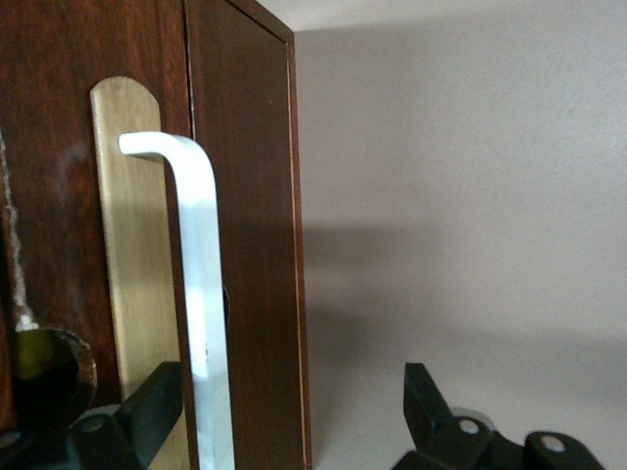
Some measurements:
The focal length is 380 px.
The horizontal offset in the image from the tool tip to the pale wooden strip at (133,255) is 5.9 cm to the left.
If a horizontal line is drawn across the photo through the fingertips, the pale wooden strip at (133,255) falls above it.
